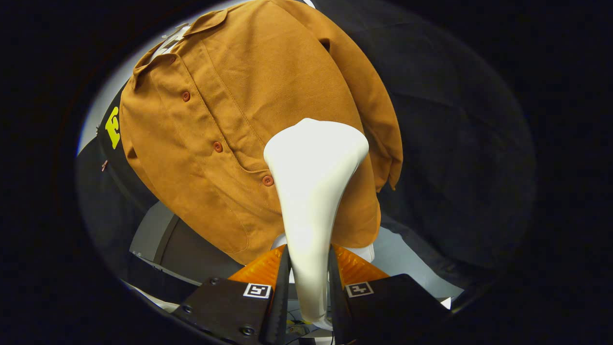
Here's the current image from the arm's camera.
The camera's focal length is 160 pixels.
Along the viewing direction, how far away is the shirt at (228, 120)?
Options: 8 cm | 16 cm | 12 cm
16 cm
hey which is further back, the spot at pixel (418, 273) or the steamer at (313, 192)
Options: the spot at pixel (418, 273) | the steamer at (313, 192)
the spot at pixel (418, 273)
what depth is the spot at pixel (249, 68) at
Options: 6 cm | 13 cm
13 cm
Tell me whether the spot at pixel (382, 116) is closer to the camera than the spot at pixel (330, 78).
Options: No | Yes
No
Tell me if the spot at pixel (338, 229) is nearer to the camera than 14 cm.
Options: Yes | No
No
